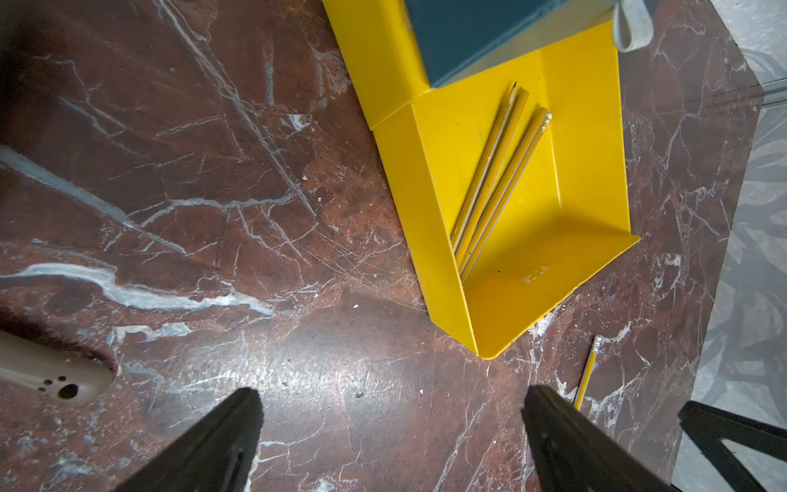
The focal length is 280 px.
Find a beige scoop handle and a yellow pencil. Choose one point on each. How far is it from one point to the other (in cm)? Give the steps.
Beige scoop handle: pixel (72, 378), depth ~ 13.5 cm
Yellow pencil: pixel (496, 166), depth ~ 23.9 cm
Offset in the image plane ~ 27.7 cm
Depth offset = 23.9 - 13.5 = 10.4 cm
Straight-line distance = sqrt(offset in the image plane**2 + depth offset**2) = sqrt(27.7**2 + 10.4**2) = 29.6 cm
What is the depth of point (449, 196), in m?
0.23
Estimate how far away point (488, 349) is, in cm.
17.7
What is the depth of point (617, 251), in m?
0.22
